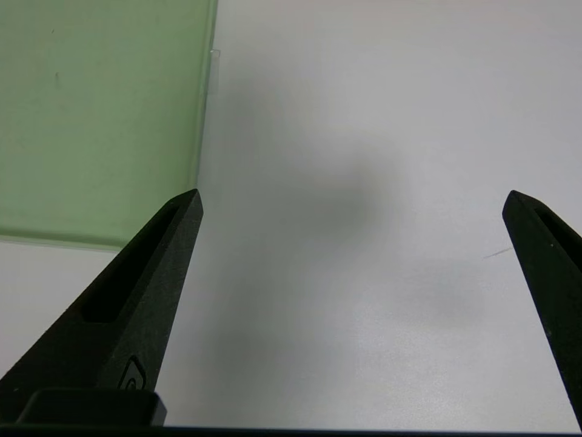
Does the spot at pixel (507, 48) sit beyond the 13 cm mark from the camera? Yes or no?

yes

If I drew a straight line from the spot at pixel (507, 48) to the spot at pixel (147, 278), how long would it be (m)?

approx. 0.272 m

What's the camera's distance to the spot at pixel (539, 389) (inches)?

approx. 9.2 in

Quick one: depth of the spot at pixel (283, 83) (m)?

approx. 0.265 m

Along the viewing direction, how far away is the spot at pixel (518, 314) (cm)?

approx. 23.8 cm

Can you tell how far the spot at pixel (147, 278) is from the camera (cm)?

approx. 8.4 cm

